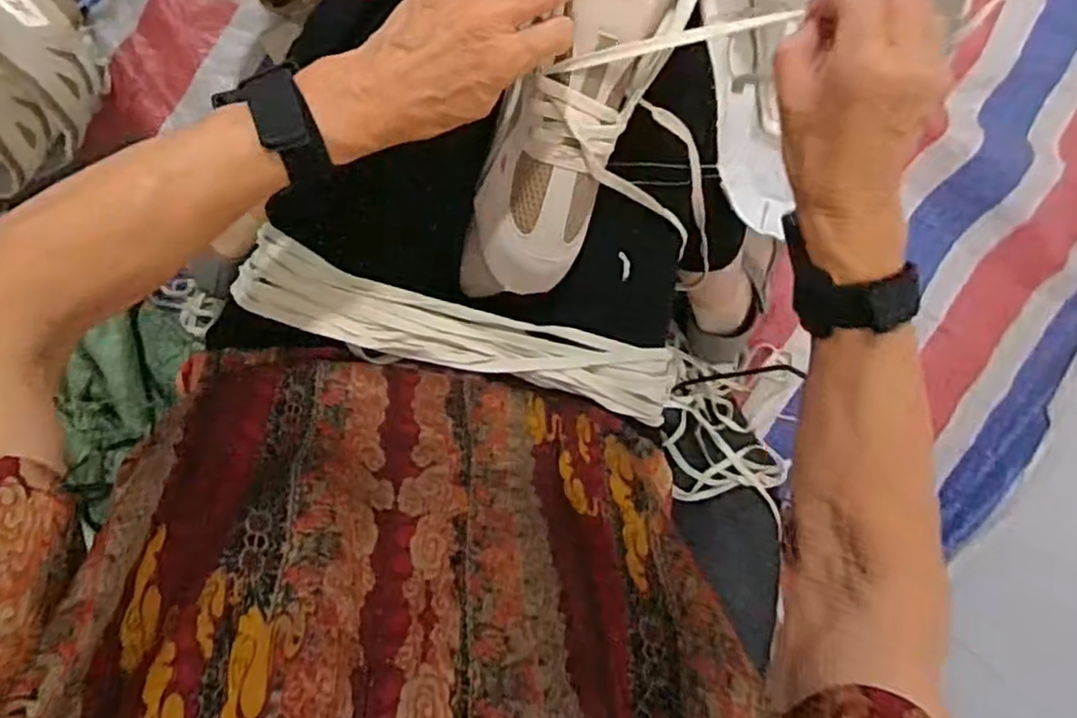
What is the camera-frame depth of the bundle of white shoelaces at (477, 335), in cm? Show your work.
Opposite edges: (243, 265), (670, 396)
True size across the view ≈ 29.3 cm
Size in pixels = sqrt((670 - 243)^2 + (396 - 265)^2) = 447 px
Focal length ≈ 700 px
Distance from the camera = focal length * true size / size in pixels = 700 * 29.3 / 447 = 45.9 cm
